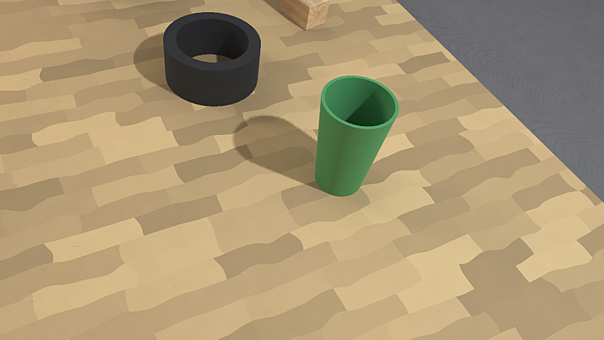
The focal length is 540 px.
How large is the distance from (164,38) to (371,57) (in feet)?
0.827

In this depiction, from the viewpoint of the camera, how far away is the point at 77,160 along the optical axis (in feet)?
1.640

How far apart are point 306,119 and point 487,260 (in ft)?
0.754

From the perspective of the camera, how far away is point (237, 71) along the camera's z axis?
547mm

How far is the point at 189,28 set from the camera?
1.929ft

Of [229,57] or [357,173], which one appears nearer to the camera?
[357,173]

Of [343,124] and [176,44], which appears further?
[176,44]

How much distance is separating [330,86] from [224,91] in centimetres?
14.0

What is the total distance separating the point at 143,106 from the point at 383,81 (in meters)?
0.274

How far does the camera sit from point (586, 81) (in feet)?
7.705

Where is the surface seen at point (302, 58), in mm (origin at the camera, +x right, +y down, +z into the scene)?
(0, -133, 646)

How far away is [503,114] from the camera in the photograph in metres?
0.629

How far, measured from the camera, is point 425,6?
8.456ft

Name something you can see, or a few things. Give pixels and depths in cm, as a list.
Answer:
- cup (348, 141): 44.7 cm

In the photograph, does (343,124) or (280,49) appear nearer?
(343,124)

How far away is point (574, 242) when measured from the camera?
51.6cm

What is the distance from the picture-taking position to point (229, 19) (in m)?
0.595

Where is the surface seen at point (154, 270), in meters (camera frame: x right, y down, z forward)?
(-0.119, 0.081, 0.437)
